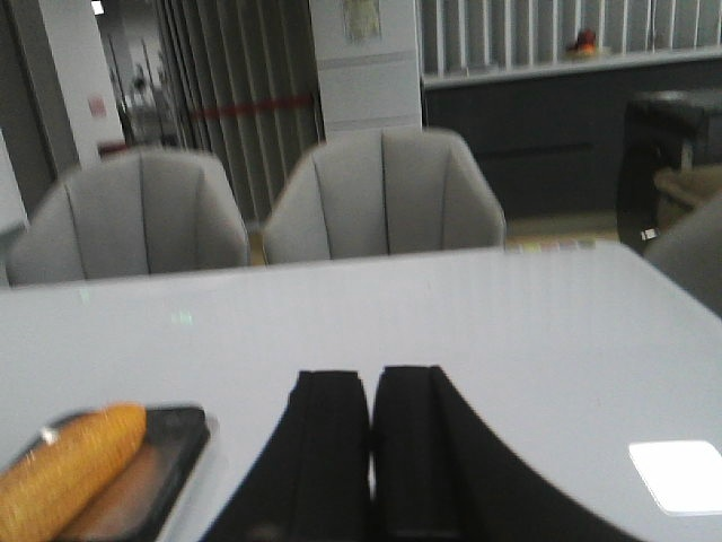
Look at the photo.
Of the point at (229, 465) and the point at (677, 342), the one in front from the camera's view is the point at (229, 465).
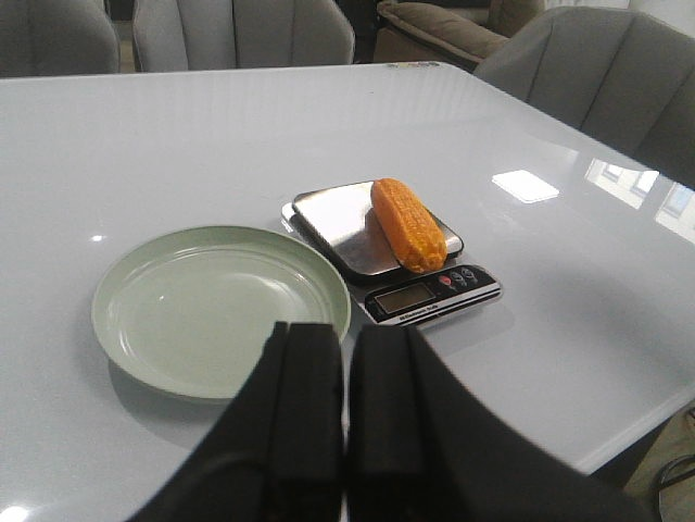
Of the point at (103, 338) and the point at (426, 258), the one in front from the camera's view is the point at (103, 338).
